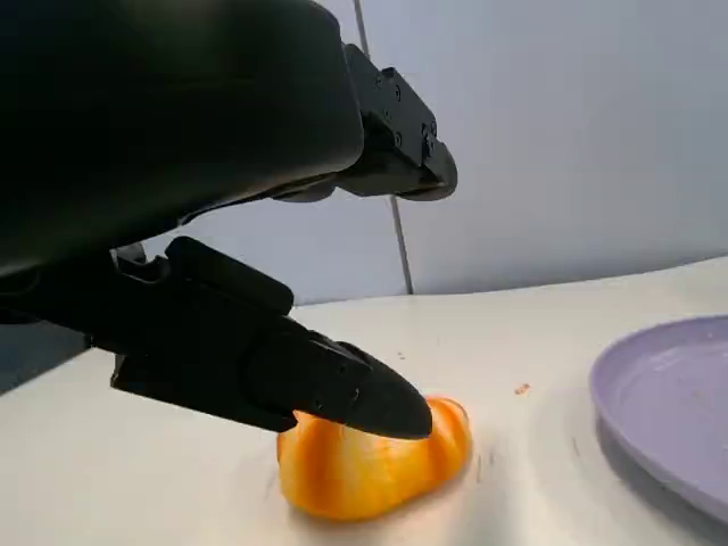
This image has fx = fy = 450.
how far is pixel [638, 470] from the plate at [671, 398] in real life

Approximately 6.4 centimeters.

What distance separates pixel [485, 439] from the camera?

Approximately 26.0 centimeters.

Need to know if the plate at [671, 398] is further from the camera than pixel [687, 243]. Return a boolean.

False

Can you tell me whether pixel [633, 382] or pixel [638, 470] is closer to the camera?

Pixel [638, 470].

Compute the depth of pixel [216, 460] in camera coordinates.

Approximately 29.0 centimeters.

Can you tell me whether pixel [333, 504] or pixel [553, 276] is closer to the camera?

Pixel [333, 504].

